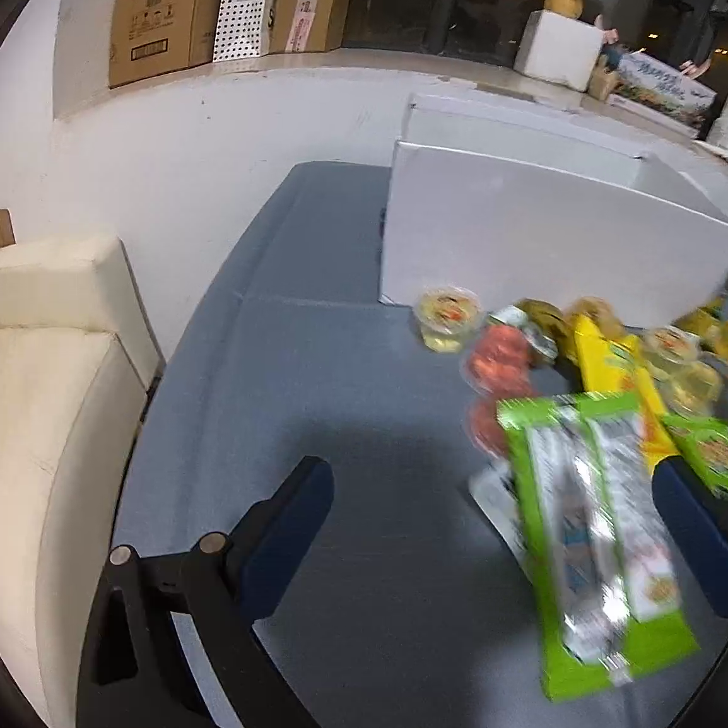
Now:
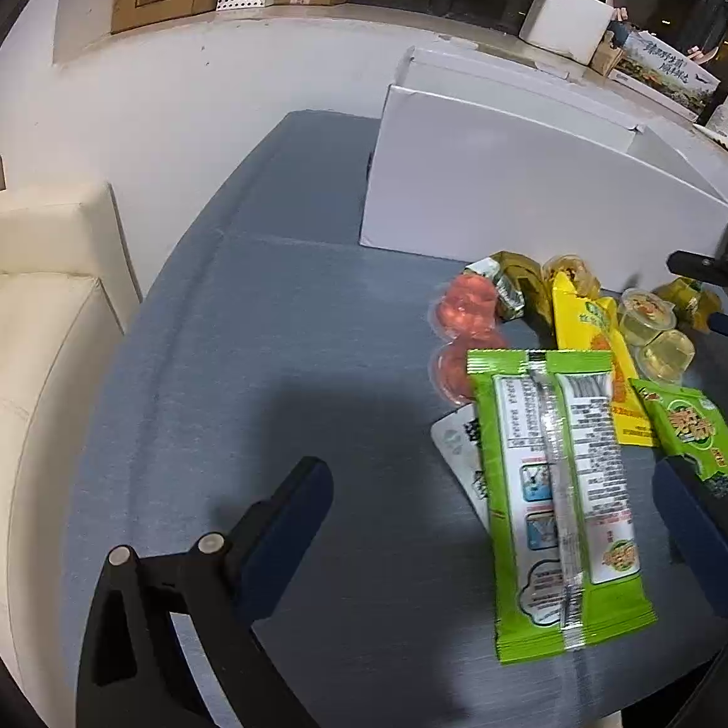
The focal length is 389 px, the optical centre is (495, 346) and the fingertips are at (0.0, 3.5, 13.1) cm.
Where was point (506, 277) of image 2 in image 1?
[533, 325]
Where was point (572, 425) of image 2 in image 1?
[605, 468]
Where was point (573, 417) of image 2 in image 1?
[605, 460]
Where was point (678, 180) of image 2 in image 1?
[688, 209]
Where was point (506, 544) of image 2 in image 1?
[546, 588]
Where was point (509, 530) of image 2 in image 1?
[549, 574]
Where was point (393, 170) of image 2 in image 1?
[410, 226]
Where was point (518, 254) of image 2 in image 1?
[542, 301]
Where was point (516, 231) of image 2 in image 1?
[536, 277]
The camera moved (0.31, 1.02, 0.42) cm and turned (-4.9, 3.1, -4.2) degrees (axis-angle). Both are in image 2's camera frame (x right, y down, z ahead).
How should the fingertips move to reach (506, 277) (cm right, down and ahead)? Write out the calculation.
In image 1: (533, 325)
Lens distortion: small
Without the rotation = (533, 325) rotated by (4.9, -3.1, 4.2) degrees = (515, 294)
Disparity in y = 294 - 277 = 17 px
Pixels from centre = 294 - 346 = -52 px
Depth = (focal length × move down - pixels from centre × move ahead) / disparity = (389 × 1.02 - (-52) × 0.42) / 17 = (396.78 - (-21.84)) / 17 = 418.62 / 17 = 24.6 cm
Right of the camera = (x - centre x) × depth / focal length = (506 - 495) × 24.6 / 389 = 0.7 cm
Down from the camera = (y - centre y) × depth / focal length = (277 - 346) × 24.6 / 389 = -4.4 cm
From the fingertips = (right, down, depth) - fingertips = (0.7, -4.4, 24.6) - (0.0, 3.5, 13.1) = (0.7, -7.9, 11.5) cm
Would closing now pinch that exact spot? no
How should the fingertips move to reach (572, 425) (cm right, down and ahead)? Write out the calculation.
In image 1: (605, 468)
Lens distortion: too large to triangulate
Depth by eye ≈ 17.9 cm
Right of the camera = (x - centre x) × depth / focal length = (572 - 495) × 17.9 / 389 = 3.5 cm
Down from the camera = (y - centre y) × depth / focal length = (425 - 346) × 17.9 / 389 = 3.6 cm
From the fingertips = (right, down, depth) - fingertips = (3.5, 3.6, 17.9) - (0.0, 3.5, 13.1) = (3.5, 0.1, 4.8) cm
Would closing now pinch that exact spot? no
